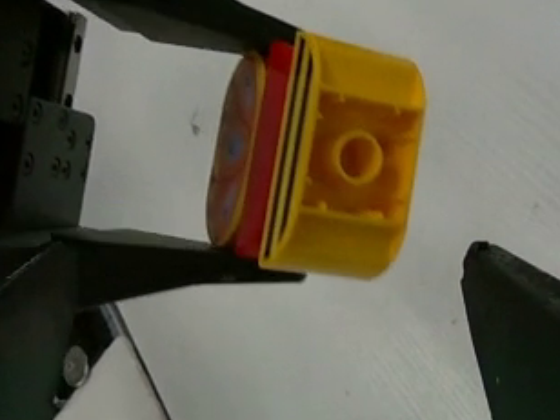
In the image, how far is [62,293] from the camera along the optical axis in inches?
5.60

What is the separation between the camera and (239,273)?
0.697 ft

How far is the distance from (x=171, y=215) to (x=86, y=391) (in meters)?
0.15

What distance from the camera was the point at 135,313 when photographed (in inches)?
20.23

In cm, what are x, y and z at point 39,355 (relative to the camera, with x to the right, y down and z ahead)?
(-4.3, 2.6, 12.9)

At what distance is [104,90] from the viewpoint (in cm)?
58.5

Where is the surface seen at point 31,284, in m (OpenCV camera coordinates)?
(-0.043, 0.013, 0.125)

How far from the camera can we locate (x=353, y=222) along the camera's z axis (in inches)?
7.11

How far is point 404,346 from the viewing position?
1.218ft

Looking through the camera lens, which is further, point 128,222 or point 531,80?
point 128,222

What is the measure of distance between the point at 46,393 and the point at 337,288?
28.1 centimetres

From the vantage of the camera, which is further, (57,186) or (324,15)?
(324,15)

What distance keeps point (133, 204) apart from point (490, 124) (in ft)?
0.92

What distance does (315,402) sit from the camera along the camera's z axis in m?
0.40

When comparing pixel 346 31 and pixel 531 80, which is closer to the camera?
pixel 531 80

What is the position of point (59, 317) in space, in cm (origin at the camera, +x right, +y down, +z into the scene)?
(-4.3, 2.1, 14.1)

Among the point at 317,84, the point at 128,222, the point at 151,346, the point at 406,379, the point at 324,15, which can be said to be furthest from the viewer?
the point at 128,222

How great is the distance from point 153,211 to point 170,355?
0.10 metres

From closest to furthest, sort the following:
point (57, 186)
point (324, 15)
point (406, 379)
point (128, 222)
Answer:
point (57, 186) < point (406, 379) < point (324, 15) < point (128, 222)

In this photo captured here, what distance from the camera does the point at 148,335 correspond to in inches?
19.74

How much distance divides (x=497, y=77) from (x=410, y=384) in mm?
160

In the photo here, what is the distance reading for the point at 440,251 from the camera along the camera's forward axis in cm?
36.6

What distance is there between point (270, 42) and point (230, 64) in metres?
0.28
